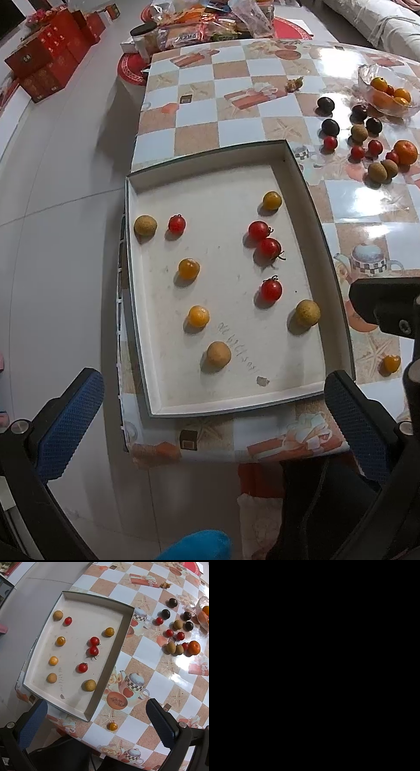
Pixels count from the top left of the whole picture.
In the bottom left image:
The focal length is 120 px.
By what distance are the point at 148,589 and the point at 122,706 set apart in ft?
1.139

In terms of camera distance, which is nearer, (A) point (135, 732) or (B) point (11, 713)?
(A) point (135, 732)

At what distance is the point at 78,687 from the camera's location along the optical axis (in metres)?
0.281

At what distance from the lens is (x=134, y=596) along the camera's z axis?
0.289 metres

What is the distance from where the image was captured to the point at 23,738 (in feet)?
0.195

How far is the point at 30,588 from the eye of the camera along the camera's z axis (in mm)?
976

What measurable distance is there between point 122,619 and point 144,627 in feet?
0.200

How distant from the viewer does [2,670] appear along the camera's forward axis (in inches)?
37.11

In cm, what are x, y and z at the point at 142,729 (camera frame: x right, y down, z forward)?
(10.2, 16.3, 26.4)

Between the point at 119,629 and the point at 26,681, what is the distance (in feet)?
0.946

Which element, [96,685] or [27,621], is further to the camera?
[27,621]

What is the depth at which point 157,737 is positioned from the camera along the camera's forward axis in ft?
0.846

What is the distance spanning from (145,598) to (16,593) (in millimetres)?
1644

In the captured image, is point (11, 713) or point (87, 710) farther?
point (11, 713)

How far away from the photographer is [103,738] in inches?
10.47

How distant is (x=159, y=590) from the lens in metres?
0.284

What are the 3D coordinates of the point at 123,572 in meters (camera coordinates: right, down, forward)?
(0.070, -0.311, 0.297)
